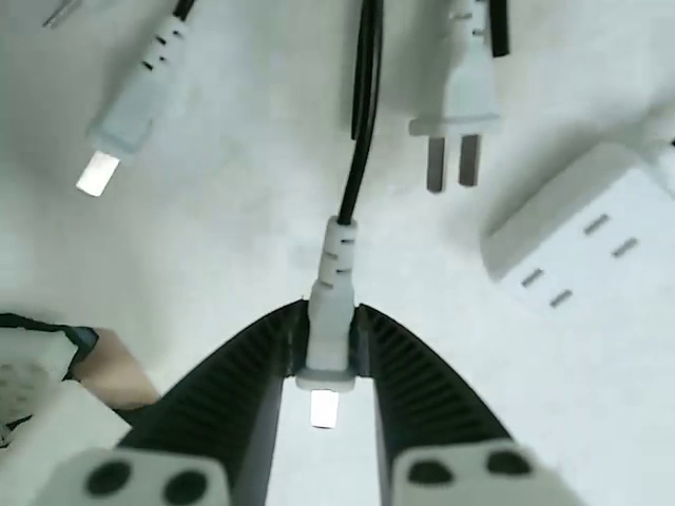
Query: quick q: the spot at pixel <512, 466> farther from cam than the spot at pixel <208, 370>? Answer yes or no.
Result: no
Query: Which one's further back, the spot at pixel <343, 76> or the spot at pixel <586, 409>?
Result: the spot at pixel <586, 409>
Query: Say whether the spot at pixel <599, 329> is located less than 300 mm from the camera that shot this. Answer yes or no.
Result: yes
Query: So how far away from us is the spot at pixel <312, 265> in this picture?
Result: 159 mm
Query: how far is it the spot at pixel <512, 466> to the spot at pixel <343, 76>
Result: 101 mm
